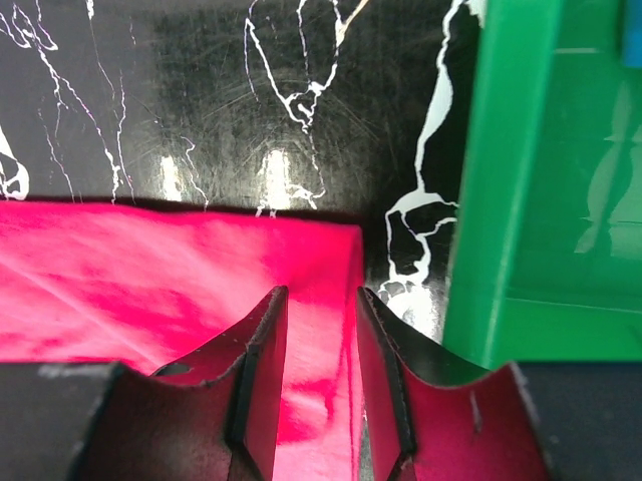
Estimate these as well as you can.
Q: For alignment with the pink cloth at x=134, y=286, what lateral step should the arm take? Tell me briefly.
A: Estimate: 3.4 inches to the left.
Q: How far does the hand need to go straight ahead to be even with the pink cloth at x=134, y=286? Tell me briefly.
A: 0.9 inches forward.
